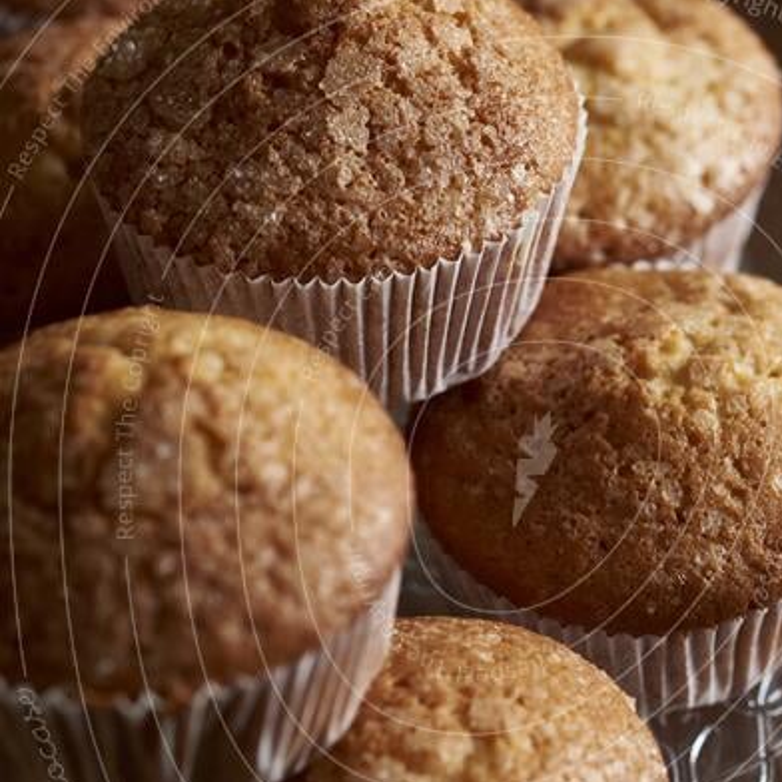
(1) Please tell me the depth of the paper muffin liner at pixel [380, 308] as seen from the camera. (Unit: centimeters) Number only.
Solution: 38.8
(2) I'd like the distance from the camera to the spot at [425, 56]. (Unit: centimeters) Number only.
Solution: 38.7
(3) What distance is the spot at [32, 110] from the camera at in centimeters? Number only.
Solution: 41.5
